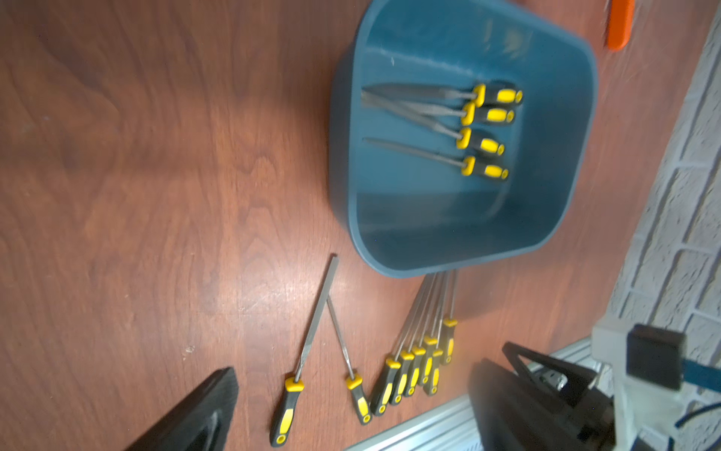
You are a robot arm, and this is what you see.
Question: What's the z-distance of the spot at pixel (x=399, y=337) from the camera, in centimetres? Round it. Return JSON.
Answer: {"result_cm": 29}

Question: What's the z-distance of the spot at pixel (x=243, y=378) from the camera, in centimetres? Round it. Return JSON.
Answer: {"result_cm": 22}

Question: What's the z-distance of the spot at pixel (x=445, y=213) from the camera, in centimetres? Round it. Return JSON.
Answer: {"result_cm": 27}

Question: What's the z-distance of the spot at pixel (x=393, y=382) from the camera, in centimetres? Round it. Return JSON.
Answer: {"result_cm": 29}

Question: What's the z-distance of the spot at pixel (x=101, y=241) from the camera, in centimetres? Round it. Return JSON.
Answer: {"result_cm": 15}

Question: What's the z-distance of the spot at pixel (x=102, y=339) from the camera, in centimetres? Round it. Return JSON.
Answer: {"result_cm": 17}

